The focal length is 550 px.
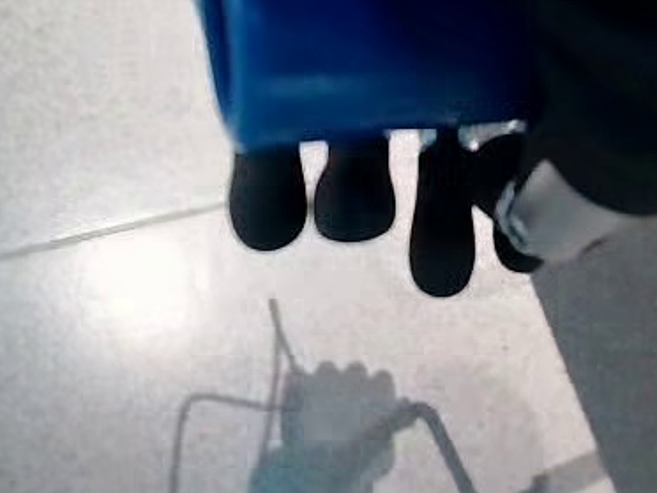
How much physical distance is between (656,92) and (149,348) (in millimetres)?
359

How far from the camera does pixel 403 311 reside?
0.406 m

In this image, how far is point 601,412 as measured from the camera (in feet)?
1.307

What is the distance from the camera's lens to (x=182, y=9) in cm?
46.2

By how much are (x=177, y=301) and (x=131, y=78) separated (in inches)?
6.53

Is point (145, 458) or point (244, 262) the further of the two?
point (244, 262)

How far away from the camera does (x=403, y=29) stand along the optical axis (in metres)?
0.078

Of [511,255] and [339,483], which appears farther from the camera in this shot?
[339,483]

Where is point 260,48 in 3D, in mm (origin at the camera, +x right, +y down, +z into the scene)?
(-8, -24, 75)

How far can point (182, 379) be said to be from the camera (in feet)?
1.217

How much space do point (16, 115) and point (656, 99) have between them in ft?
1.420

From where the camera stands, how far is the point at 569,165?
8.2 cm

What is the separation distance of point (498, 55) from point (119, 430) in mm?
344

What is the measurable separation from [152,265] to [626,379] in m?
0.369

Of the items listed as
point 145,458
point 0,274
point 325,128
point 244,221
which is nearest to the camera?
point 325,128

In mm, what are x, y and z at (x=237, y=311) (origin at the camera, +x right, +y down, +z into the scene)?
(-60, 46, 390)

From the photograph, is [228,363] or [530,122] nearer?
[530,122]

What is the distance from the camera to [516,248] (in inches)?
4.81

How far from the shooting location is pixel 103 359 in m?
0.370

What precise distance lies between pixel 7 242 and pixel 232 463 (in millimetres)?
195

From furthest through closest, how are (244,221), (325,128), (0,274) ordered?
(0,274) → (244,221) → (325,128)

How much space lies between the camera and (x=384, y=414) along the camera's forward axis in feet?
1.240

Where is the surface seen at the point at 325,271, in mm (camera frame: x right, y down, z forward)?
(-1, 19, 409)
